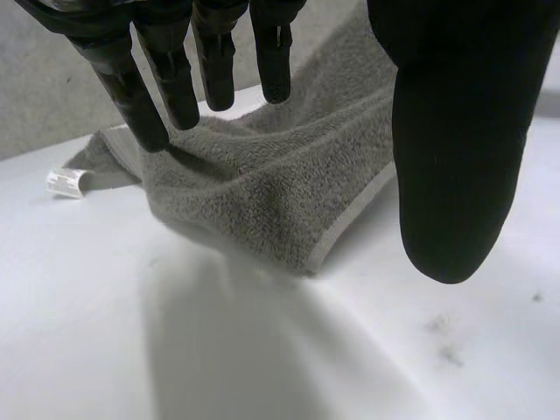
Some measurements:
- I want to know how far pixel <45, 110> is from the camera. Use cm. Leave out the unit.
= 59.7
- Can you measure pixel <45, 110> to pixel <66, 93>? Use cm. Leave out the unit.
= 4.9
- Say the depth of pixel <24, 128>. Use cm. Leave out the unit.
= 59.7
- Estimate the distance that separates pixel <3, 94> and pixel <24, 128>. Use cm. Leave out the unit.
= 5.9
